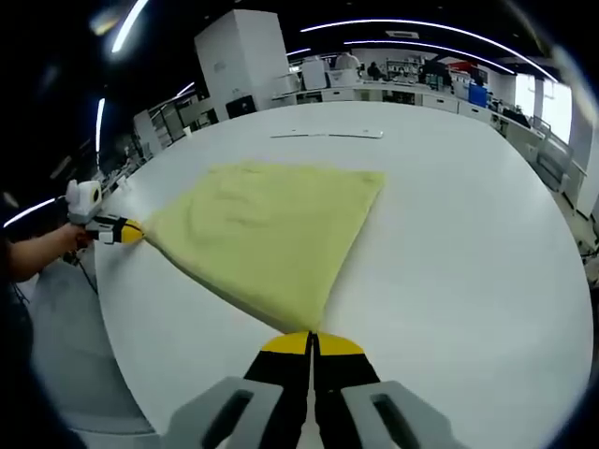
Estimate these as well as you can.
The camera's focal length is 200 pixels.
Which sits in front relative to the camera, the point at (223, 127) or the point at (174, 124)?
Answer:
point at (223, 127)
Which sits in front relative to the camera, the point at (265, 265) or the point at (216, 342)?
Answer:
point at (216, 342)
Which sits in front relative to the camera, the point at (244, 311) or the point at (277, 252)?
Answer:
point at (244, 311)
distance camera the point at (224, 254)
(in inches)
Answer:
7.7
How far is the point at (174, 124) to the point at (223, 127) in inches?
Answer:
213.1
